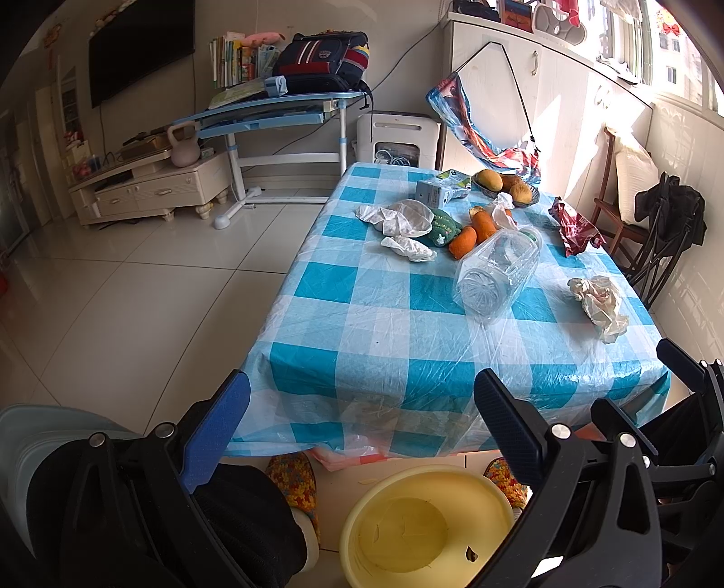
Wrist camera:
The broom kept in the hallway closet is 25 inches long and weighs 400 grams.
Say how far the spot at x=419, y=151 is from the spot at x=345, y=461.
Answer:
~1.204 metres
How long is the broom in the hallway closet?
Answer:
25 inches
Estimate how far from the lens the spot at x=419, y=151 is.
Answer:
~1.118 metres
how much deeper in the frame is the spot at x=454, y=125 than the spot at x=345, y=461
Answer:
~0.621 metres
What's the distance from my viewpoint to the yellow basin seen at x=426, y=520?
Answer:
~0.377 metres
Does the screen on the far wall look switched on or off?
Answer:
Switched off
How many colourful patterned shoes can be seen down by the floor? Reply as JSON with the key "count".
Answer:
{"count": 2}
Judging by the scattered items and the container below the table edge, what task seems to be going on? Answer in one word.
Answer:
Tidying
